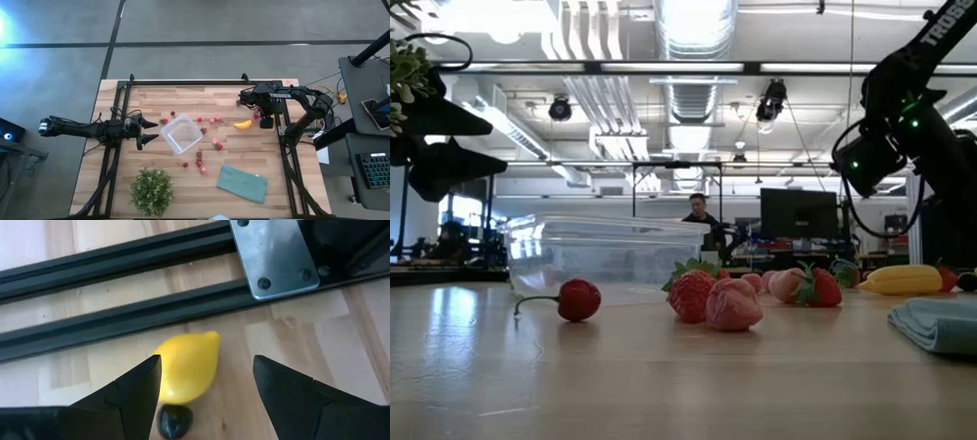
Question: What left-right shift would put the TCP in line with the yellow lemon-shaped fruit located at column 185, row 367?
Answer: Measured left/right from the fingertips, the yellow lemon-shaped fruit located at column 185, row 367 sits 1.7 centimetres left.

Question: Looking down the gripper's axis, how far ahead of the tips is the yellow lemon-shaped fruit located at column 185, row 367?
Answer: The along-axis distance from the fingertips to the yellow lemon-shaped fruit located at column 185, row 367 works out to 1.9 centimetres.

